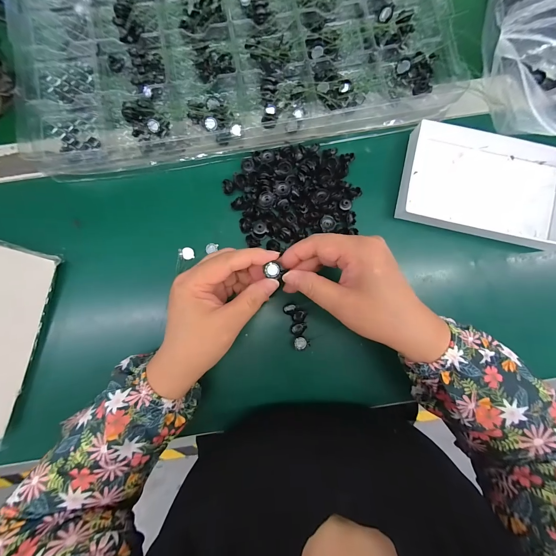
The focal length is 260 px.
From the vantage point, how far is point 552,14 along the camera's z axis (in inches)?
7.60

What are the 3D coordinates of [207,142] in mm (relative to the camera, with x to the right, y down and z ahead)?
(-79, -151, 290)

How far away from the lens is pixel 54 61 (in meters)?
0.28

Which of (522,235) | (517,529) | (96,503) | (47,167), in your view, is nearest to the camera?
(517,529)

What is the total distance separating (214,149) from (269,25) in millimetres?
144

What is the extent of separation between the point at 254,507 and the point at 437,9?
534mm

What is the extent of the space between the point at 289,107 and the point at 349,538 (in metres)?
0.37

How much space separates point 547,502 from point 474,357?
0.358ft

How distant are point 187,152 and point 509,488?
16.90 inches

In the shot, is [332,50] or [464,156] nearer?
[332,50]

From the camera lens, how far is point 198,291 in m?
0.19

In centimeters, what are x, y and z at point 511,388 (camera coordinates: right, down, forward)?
(18.5, 8.7, 20.6)

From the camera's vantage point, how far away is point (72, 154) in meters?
0.27

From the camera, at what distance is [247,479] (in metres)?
0.26

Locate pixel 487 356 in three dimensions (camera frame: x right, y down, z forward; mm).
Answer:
(158, 59, 197)

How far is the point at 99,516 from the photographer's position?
0.20 metres

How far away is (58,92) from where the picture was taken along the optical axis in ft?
0.91

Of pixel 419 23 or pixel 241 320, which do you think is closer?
pixel 241 320

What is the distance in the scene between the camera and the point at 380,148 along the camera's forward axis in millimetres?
291

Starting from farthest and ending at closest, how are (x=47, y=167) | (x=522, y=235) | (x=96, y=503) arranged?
(x=522, y=235) > (x=47, y=167) > (x=96, y=503)

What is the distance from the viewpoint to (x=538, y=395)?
21.0cm

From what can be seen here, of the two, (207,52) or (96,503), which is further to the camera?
(207,52)
